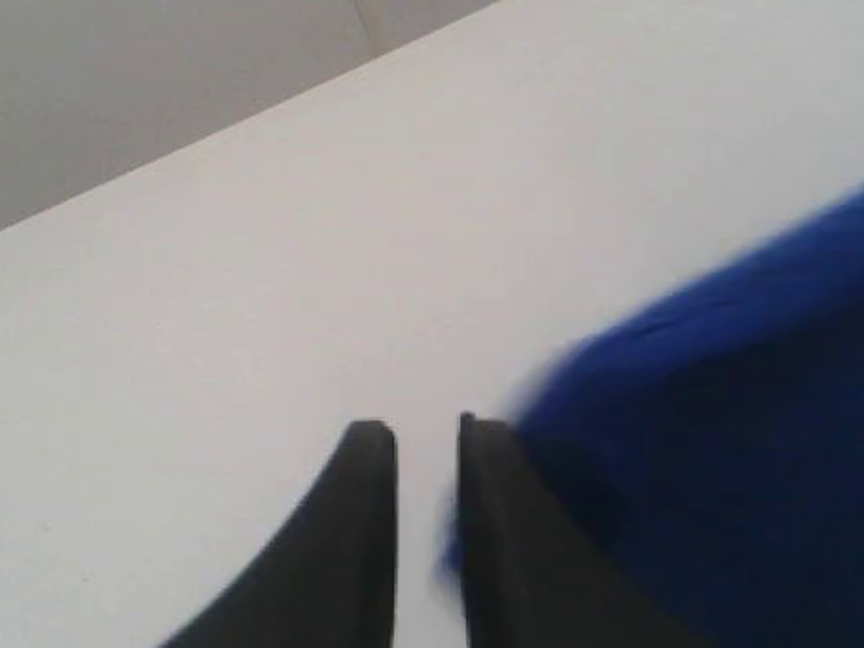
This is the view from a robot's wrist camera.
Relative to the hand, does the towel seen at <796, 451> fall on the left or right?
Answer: Right.
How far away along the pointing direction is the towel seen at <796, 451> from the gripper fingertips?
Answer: 2.5 in along the approach axis.
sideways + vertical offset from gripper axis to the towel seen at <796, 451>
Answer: Move 3.0 in right and 1.4 in down.
